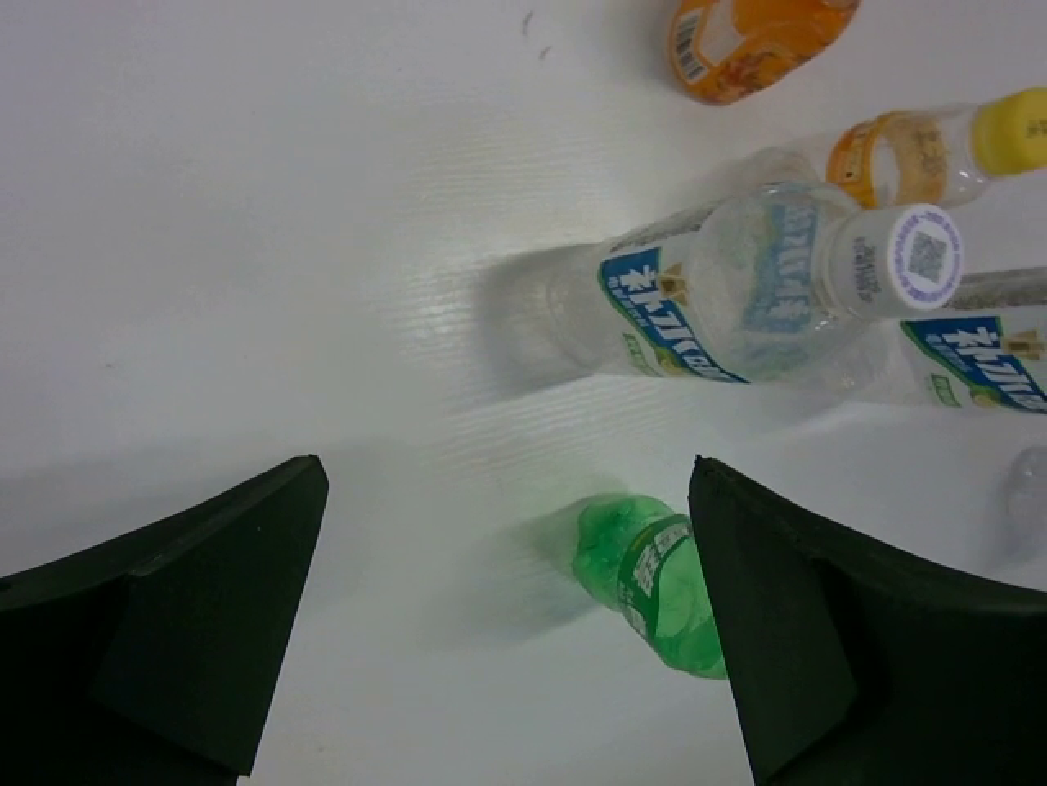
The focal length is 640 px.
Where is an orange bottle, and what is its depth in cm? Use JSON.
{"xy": [732, 48], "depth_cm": 31.8}
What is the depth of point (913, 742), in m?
0.07
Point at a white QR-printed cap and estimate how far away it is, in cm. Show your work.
Position in the image: (895, 266)
Edge pixels: (889, 209), (903, 316)
Size in pixels = √((903 − 889)² + (316 − 209)²) = 108 px
Real size ≈ 2.9 cm
Depth = focal length × real size / size in pixels = 640 × 2.9 / 108 = 17.2 cm
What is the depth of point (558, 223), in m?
0.34
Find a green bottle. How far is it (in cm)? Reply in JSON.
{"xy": [633, 560], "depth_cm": 28.6}
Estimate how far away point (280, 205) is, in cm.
29.3
